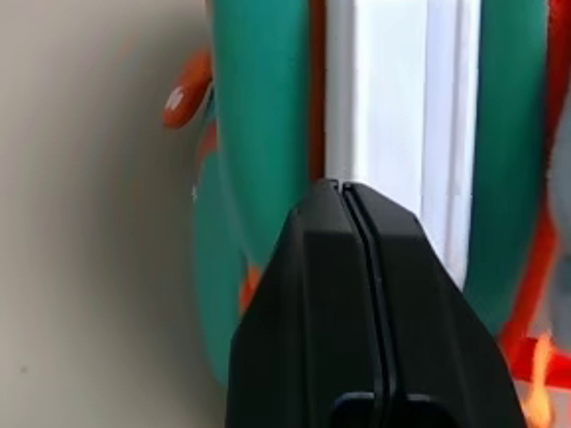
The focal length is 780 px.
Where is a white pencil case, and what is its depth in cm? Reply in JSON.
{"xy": [400, 66], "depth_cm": 15.8}
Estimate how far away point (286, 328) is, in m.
0.091
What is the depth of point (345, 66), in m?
0.158
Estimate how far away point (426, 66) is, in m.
0.159
